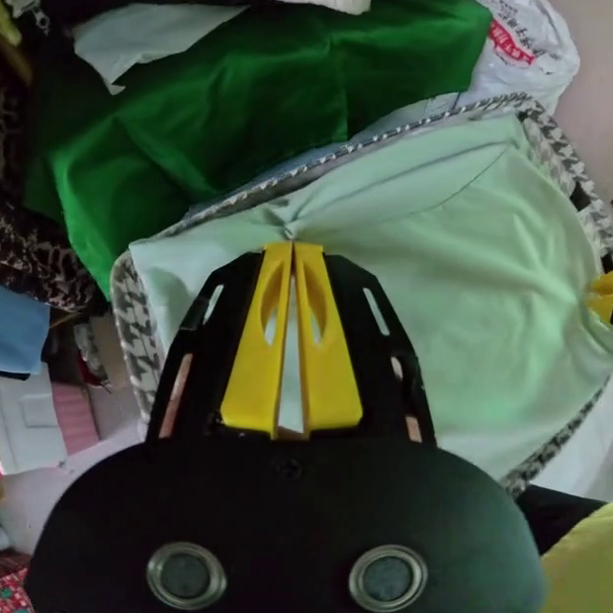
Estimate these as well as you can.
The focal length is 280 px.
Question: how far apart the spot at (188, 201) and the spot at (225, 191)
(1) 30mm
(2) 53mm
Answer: (2) 53mm

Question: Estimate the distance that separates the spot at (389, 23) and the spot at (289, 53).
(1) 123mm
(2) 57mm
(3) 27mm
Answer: (1) 123mm

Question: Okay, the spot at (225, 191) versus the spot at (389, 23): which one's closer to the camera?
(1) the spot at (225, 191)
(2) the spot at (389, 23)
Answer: (2) the spot at (389, 23)

